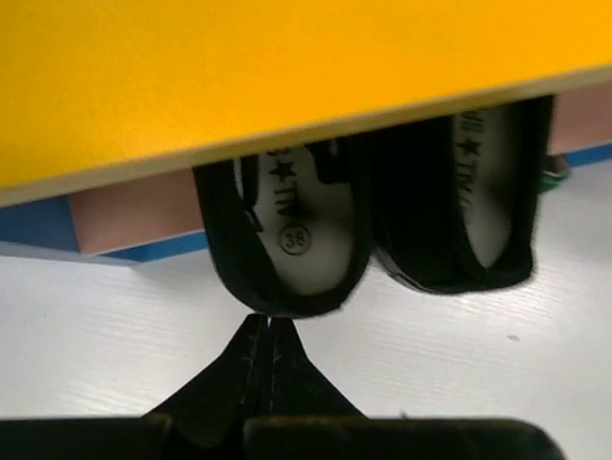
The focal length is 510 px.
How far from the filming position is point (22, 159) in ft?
0.312

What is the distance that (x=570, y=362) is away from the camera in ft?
1.273

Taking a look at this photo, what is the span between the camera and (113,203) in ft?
0.720

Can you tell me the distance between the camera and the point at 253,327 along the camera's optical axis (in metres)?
0.128

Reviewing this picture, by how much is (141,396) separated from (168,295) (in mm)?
74

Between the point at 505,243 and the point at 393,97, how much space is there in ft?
0.397

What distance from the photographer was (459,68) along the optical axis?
0.341 ft

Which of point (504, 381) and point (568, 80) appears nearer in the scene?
point (568, 80)

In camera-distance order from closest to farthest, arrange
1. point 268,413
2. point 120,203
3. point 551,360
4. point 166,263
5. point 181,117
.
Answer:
1. point 268,413
2. point 181,117
3. point 120,203
4. point 166,263
5. point 551,360

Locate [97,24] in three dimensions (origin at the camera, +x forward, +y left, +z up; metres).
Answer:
(0.098, 0.040, 0.039)

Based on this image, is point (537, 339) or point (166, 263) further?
point (537, 339)

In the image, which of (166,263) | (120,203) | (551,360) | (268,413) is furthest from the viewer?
(551,360)

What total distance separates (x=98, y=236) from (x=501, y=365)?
30.6cm

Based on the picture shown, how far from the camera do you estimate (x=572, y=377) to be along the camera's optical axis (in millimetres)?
387

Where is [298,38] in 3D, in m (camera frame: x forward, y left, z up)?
(0.101, 0.001, 0.037)

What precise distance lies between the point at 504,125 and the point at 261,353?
14.6 cm

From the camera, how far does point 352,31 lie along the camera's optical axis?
10.2cm

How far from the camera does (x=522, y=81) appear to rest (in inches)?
4.15

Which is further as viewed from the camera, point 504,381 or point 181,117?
point 504,381

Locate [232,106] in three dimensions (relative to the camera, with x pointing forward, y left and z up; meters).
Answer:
(0.099, 0.014, 0.023)

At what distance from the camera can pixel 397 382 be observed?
370 mm

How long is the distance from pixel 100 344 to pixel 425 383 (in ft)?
0.775

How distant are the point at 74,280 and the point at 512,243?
28.6 centimetres
